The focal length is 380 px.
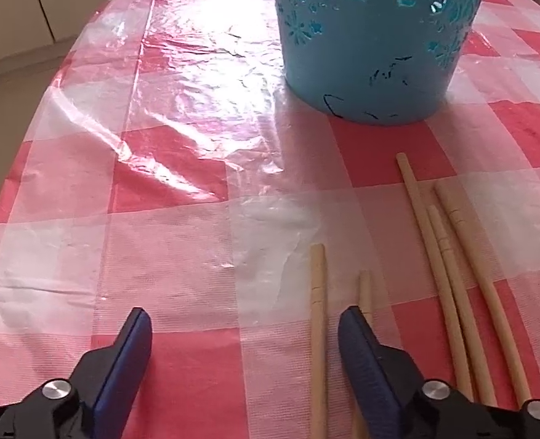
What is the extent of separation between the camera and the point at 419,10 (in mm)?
132

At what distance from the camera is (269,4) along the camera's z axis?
0.926 feet

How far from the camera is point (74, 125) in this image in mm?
193

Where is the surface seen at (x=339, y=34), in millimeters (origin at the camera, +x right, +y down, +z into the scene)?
(32, -83, 154)

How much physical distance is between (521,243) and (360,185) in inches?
3.24

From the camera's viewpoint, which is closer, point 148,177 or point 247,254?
point 247,254

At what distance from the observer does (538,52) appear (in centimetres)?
25.3

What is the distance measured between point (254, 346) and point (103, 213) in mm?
90

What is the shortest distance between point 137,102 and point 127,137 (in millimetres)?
31

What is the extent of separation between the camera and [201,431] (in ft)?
0.35

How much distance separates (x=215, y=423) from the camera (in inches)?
4.25

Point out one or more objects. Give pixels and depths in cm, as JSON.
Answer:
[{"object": "tall turquoise cut-out basket", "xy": [381, 4], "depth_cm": 13.2}, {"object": "red-and-white checked tablecloth", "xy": [184, 404], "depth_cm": 11.1}]

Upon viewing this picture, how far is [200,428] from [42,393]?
57 millimetres

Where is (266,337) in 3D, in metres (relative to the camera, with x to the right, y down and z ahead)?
(-0.001, 0.041, 0.127)

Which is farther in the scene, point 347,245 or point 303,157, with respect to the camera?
point 303,157

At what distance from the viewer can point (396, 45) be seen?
0.15m

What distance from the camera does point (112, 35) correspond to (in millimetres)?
259

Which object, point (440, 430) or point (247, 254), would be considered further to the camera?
point (247, 254)
